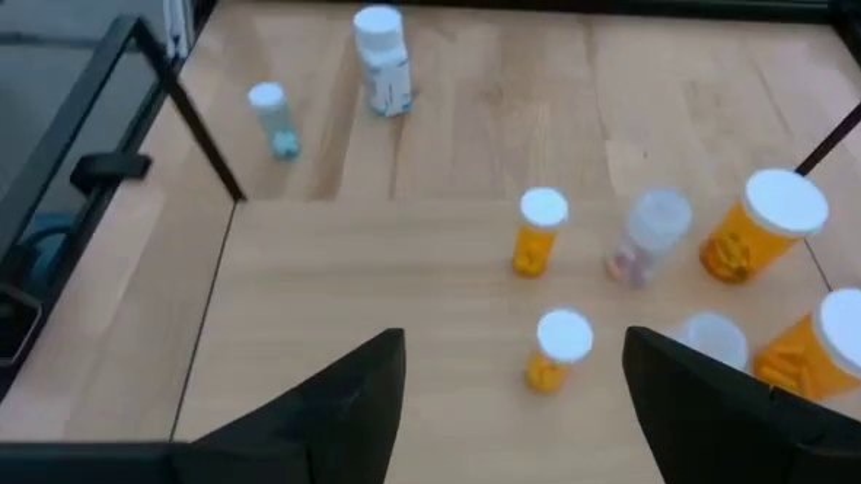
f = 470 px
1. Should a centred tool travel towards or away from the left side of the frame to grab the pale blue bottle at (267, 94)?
Towards
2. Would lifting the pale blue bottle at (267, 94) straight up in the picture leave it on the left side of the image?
Yes
